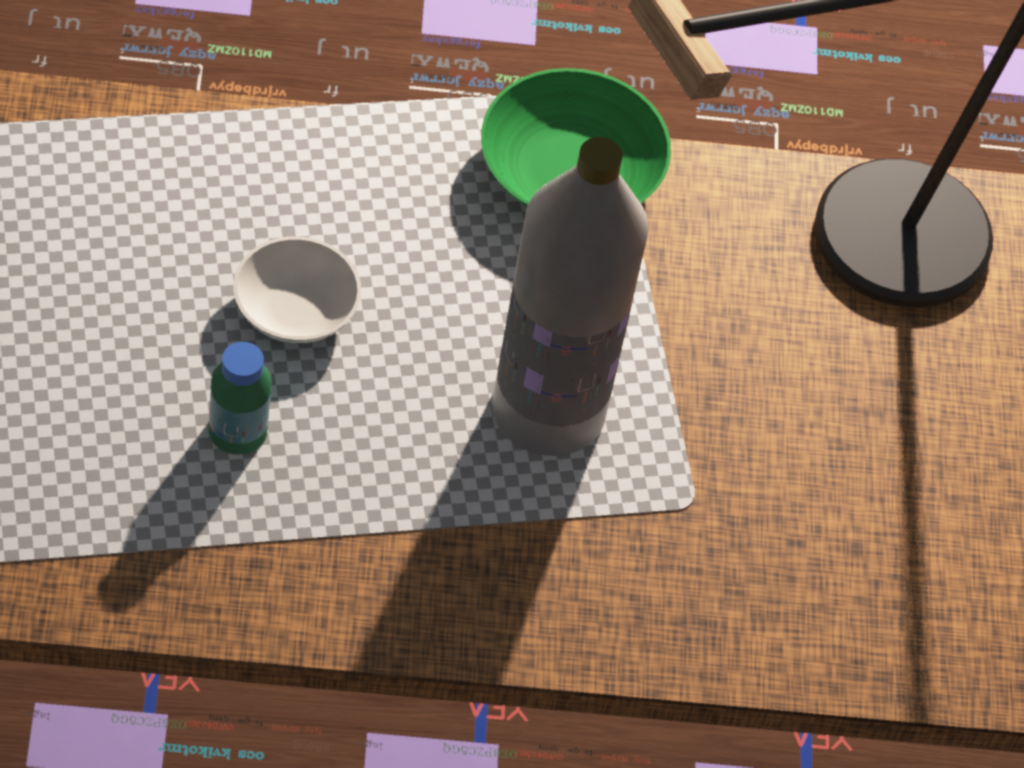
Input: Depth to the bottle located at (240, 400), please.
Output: 2.46 m
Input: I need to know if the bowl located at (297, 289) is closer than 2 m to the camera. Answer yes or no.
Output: no
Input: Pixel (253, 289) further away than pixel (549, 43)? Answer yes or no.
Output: no
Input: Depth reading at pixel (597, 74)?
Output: 2.72 m
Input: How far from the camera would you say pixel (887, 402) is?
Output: 2.61 m
